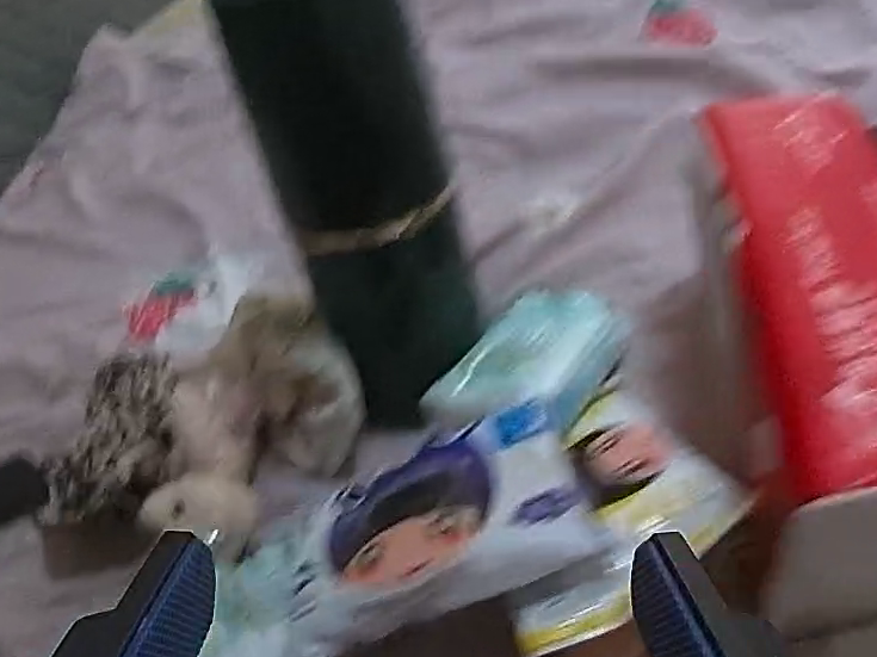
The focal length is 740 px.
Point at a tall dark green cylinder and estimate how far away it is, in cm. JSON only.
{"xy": [347, 190], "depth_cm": 25.0}
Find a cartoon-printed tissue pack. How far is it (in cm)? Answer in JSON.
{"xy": [431, 535], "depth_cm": 20.9}
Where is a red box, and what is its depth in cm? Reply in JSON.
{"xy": [848, 297], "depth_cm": 18.5}
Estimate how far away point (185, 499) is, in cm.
26.9
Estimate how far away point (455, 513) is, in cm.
21.2
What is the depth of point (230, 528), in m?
0.265
